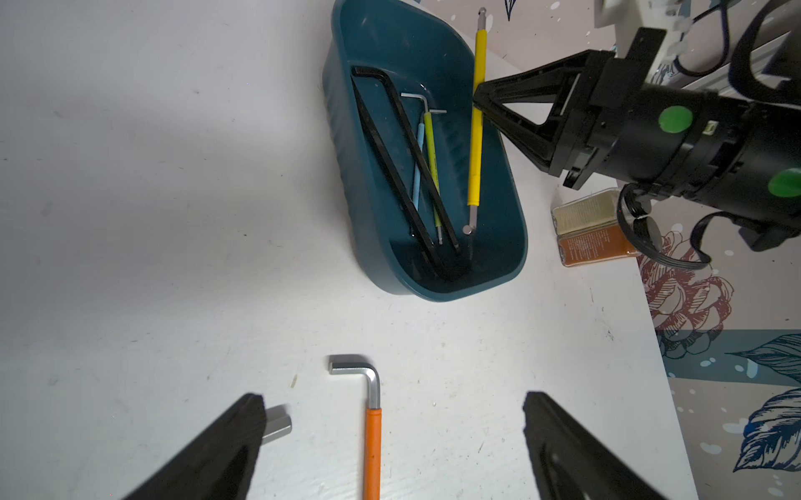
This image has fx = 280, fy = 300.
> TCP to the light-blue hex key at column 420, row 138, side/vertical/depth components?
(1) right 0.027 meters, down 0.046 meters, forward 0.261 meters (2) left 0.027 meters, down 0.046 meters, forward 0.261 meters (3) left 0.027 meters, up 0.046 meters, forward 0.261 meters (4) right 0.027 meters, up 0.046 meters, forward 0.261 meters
4
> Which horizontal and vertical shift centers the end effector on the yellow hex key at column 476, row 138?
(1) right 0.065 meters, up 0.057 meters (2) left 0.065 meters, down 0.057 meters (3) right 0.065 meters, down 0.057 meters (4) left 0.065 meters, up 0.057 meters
1
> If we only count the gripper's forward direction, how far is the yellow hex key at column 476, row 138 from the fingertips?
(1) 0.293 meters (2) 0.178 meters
2
